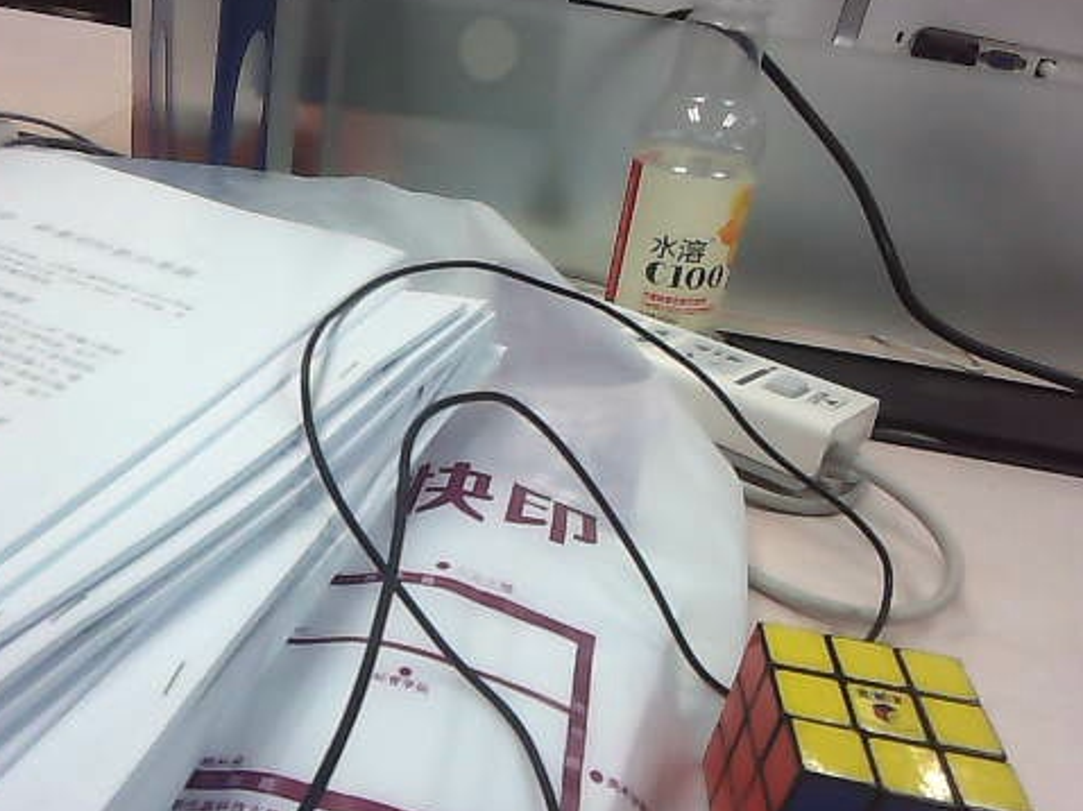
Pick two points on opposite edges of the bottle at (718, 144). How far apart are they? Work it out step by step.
Real size ≈ 5.6 cm
Endpoints: (650, 127), (757, 154)
Size in pixels = √((757 - 650)² + (154 - 127)²) = 110 px
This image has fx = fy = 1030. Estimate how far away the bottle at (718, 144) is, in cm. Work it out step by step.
Distance from the camera = focal length · real size / size in pixels = 1030 · 5.6 / 110 = 52.4 cm
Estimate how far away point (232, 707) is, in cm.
25.5
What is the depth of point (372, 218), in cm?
47.2
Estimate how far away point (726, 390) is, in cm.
45.8
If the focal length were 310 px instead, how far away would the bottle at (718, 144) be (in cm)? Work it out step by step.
Distance from the camera = focal length · real size / size in pixels = 310 · 5.6 / 110 = 15.8 cm
